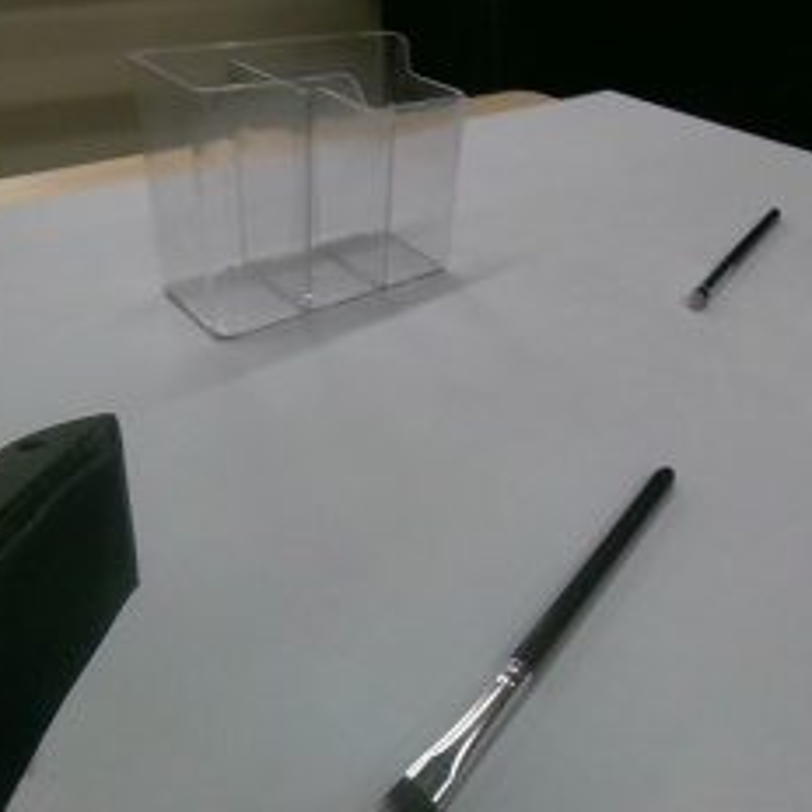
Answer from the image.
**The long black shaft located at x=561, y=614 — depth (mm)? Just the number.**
208

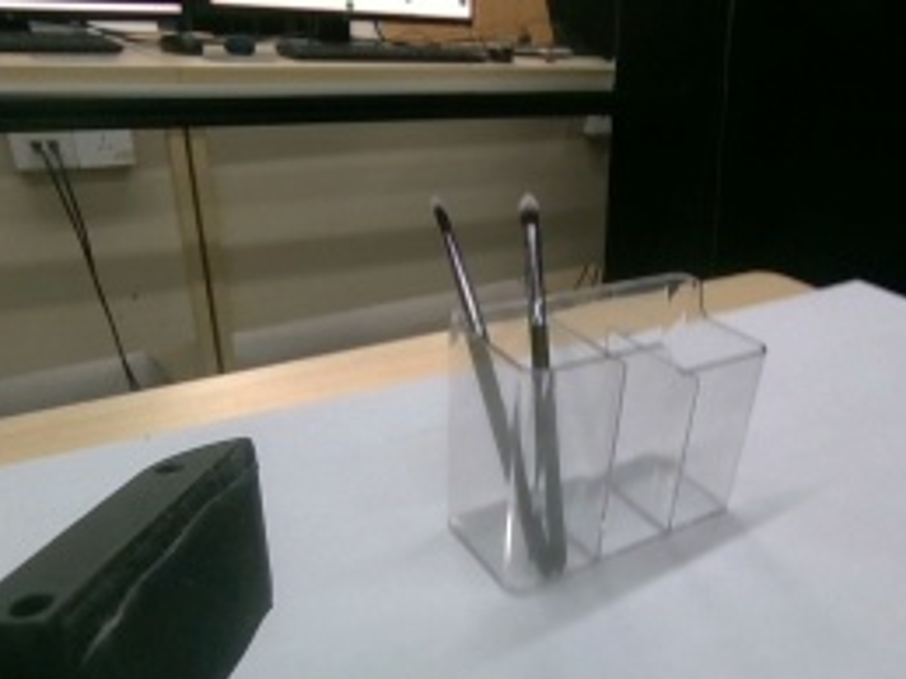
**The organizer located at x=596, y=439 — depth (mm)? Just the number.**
289

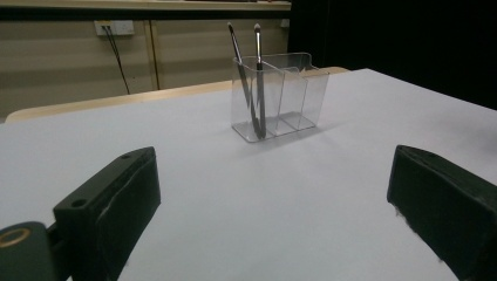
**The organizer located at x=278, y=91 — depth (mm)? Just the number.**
322

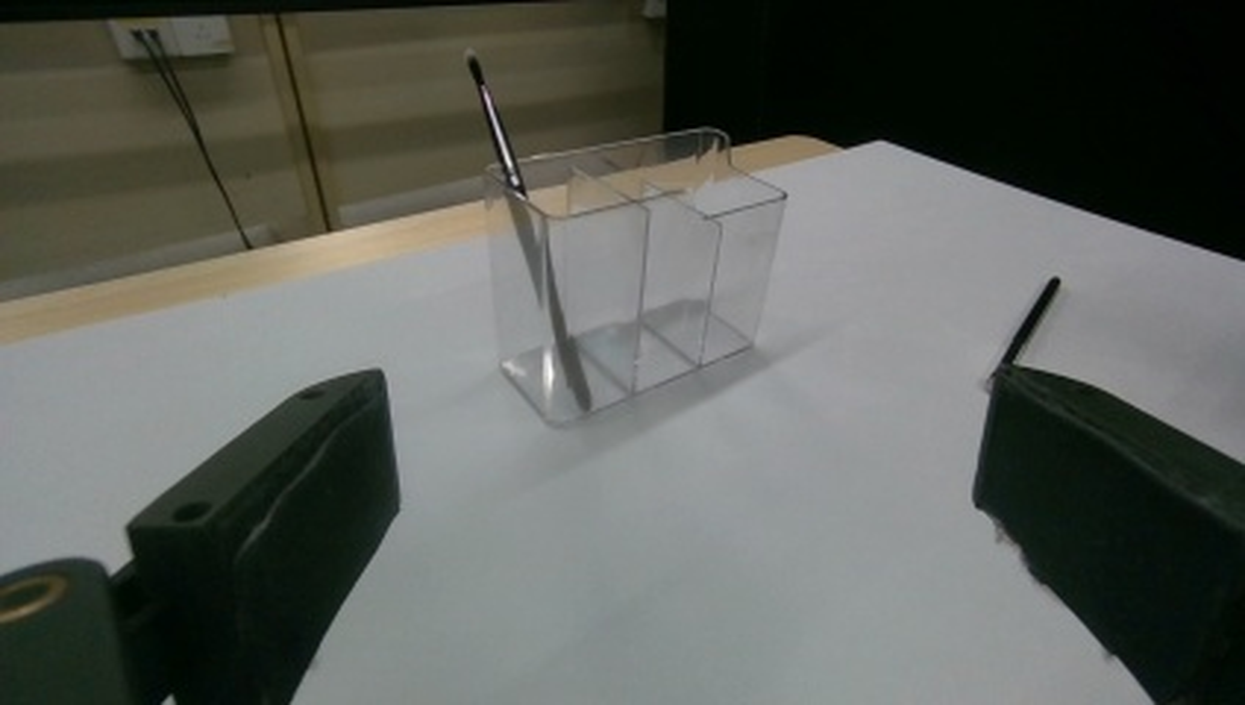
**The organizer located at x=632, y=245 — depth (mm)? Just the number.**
251

